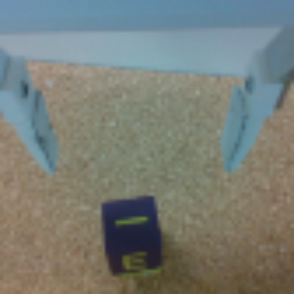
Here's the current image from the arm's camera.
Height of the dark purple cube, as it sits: 0.074 m.
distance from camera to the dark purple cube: 0.222 m.
